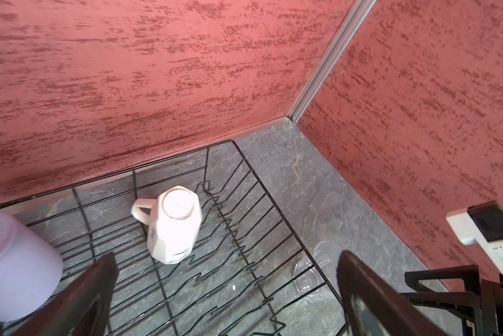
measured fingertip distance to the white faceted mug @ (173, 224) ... 23.0cm
